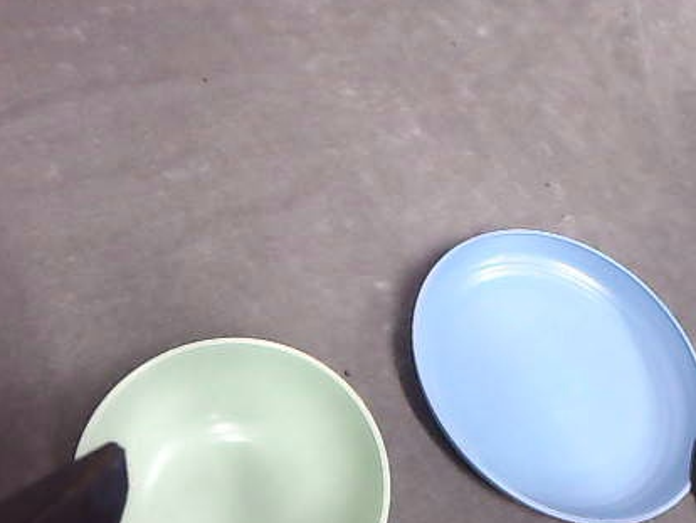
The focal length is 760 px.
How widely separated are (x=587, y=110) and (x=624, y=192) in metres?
0.091

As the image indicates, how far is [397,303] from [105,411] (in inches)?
7.78

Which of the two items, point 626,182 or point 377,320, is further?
point 626,182

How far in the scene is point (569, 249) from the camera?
1.708 feet

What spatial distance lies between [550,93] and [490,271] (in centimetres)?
22.3

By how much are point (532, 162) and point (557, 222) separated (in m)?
0.060

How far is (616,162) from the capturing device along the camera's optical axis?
0.618m

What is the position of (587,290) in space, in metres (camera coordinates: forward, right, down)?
(0.519, 0.166, 0.020)

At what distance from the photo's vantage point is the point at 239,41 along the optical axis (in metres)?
0.584

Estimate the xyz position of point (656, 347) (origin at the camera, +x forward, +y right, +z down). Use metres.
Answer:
(0.497, 0.207, 0.058)

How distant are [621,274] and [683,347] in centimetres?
6.3

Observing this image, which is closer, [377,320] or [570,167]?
[377,320]

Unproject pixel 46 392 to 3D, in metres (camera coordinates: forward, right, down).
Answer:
(0.398, -0.150, 0.066)

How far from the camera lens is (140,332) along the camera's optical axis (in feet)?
1.408

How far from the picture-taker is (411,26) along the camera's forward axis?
651 mm

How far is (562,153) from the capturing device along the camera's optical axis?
23.87 inches

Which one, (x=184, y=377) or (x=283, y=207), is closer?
(x=184, y=377)

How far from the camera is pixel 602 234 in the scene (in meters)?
0.566

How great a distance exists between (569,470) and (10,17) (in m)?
0.465

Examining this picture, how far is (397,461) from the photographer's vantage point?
0.421 meters

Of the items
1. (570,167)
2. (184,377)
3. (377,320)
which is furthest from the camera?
(570,167)

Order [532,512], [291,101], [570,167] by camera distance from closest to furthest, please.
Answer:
[532,512]
[291,101]
[570,167]

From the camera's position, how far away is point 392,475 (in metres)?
0.416
